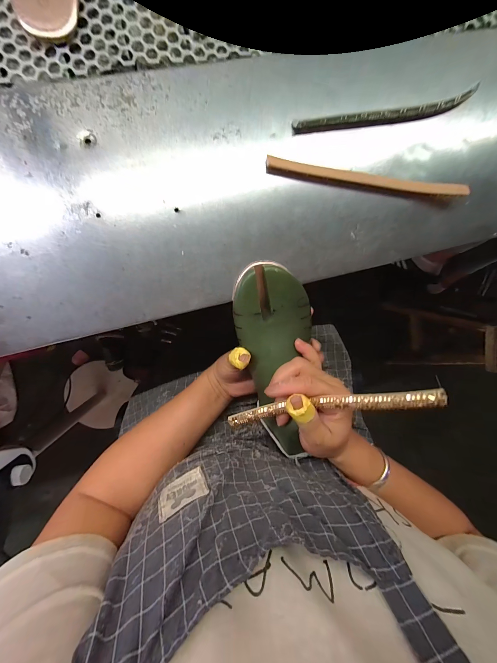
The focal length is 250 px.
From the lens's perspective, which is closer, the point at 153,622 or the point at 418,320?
the point at 153,622

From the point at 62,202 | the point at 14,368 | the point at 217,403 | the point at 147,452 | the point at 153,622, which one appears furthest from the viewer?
the point at 14,368

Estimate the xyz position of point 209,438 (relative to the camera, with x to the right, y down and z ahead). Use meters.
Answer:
(-0.055, 0.151, 0.352)

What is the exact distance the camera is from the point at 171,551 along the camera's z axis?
0.184 meters

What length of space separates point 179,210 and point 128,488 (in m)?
0.312

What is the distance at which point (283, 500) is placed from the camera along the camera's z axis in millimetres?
228

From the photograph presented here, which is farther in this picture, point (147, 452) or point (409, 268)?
point (409, 268)

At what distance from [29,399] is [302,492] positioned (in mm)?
1179

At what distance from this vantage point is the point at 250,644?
147mm

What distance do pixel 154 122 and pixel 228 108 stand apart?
0.256 feet

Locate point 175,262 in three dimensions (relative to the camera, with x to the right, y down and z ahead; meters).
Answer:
(-0.078, -0.074, 0.267)

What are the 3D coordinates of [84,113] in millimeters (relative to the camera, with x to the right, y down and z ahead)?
(-161, -213, 244)

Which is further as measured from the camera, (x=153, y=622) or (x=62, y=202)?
(x=62, y=202)

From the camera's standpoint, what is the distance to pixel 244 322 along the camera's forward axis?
267mm

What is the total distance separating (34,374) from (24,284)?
0.969m

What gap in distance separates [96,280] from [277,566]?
0.965ft

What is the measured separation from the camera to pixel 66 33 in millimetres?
258

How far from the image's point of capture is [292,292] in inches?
10.53

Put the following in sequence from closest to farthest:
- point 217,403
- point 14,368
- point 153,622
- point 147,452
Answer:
point 153,622 → point 147,452 → point 217,403 → point 14,368

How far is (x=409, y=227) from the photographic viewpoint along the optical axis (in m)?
0.300

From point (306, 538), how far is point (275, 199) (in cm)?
31.3

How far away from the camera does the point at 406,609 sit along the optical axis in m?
0.163

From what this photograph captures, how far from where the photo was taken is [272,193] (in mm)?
271
